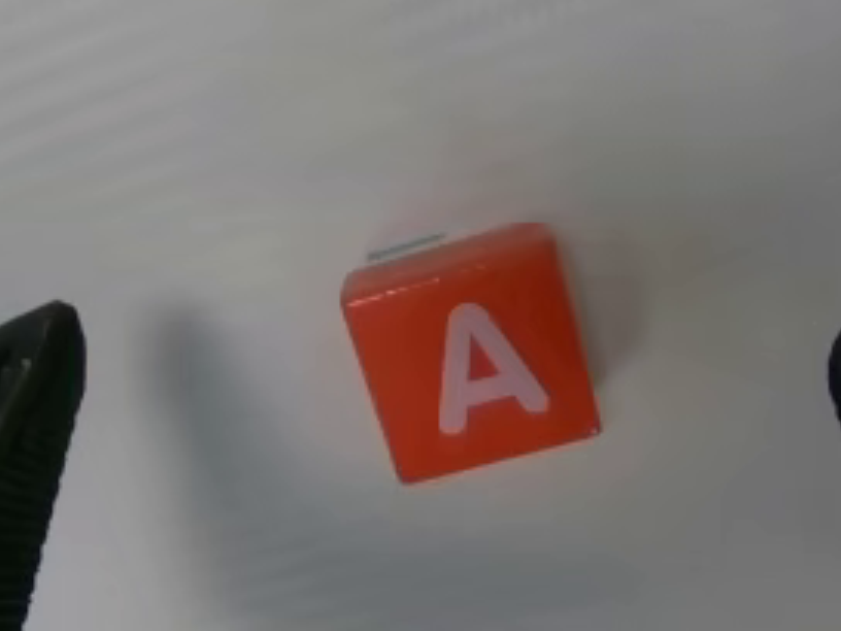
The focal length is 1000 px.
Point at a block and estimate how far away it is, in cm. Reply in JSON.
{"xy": [471, 357], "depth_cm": 13.6}
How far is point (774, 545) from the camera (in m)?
0.160
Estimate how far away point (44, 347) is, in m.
0.113
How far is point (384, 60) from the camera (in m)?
0.137
